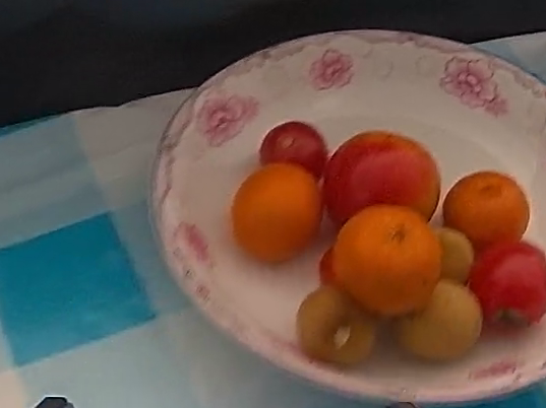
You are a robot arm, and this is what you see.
Question: Suppose a half-photo thumbnail must exclude the fruits. Which half, right or left, should it show?
Answer: left

Question: Gust hitting the fruits on its outward-facing side: would it move left or right in the photo?
Answer: left

